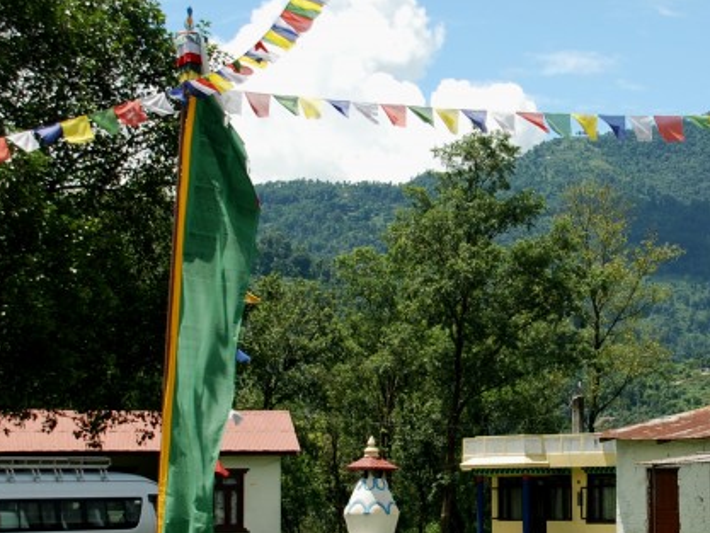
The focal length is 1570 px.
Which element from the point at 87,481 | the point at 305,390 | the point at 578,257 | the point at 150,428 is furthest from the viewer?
the point at 305,390

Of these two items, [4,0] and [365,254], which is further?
[365,254]

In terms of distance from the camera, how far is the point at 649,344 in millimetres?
59028

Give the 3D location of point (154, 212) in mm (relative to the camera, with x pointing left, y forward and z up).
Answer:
(3424, 27593, 933)

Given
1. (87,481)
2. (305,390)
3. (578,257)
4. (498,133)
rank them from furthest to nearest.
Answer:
(305,390)
(578,257)
(498,133)
(87,481)

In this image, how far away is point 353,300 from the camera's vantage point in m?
60.8

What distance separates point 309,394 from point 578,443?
27.1 meters

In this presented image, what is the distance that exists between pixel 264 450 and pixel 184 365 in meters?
24.3

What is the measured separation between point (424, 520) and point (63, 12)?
41.4 m

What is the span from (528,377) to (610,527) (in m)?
10.3

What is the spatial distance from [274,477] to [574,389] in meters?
35.0

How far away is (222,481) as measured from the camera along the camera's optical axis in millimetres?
40097

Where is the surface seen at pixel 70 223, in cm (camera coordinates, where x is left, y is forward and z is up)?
(424, 2422, 64)

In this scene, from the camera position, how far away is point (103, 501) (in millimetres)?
23573

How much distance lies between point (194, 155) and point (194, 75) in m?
0.85

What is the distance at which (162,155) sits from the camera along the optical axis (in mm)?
27426

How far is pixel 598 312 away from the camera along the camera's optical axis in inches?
2361

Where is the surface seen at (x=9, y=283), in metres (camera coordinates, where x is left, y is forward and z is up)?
(4.93, 23.26, -0.25)

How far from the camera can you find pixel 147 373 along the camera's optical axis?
26673 millimetres

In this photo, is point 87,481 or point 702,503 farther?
point 702,503

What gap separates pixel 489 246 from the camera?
52016mm

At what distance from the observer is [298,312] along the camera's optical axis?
243 ft

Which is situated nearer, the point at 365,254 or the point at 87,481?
the point at 87,481
